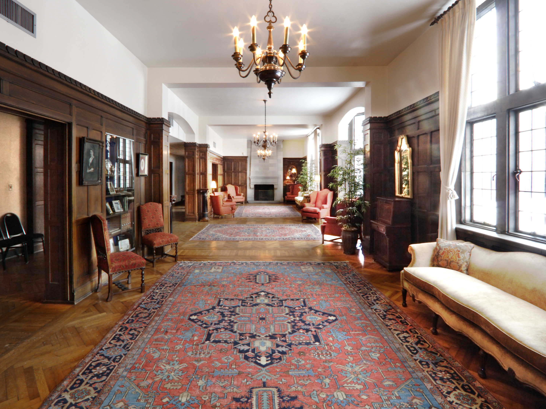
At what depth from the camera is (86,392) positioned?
205 centimetres

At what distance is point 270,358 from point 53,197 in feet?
10.1

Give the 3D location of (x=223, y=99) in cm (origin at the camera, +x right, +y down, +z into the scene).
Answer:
(-138, -293, 836)

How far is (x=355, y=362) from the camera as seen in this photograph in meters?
2.41

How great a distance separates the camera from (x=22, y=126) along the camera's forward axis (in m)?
5.71

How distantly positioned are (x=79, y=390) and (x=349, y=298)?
2812 mm

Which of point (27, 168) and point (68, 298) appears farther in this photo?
point (27, 168)

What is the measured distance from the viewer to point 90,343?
2.68 meters

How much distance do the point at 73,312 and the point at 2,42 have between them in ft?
8.84

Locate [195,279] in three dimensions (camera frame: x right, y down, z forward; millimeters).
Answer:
(-1122, 1096, 4397)

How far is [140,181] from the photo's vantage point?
554cm

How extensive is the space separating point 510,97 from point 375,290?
262 centimetres

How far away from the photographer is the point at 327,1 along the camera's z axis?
3.68 meters

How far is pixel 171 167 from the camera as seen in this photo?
1563 centimetres

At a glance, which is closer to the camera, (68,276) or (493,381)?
(493,381)

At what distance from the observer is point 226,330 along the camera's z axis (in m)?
2.90

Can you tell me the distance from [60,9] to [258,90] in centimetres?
475

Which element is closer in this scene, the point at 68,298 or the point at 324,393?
the point at 324,393

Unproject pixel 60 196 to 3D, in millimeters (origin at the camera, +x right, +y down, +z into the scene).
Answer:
(-2488, -97, 3538)

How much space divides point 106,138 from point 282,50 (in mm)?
3063

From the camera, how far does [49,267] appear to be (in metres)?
3.60

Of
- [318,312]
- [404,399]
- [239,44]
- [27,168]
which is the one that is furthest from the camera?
[27,168]

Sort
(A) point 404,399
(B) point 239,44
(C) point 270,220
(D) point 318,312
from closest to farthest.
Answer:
(A) point 404,399 → (B) point 239,44 → (D) point 318,312 → (C) point 270,220
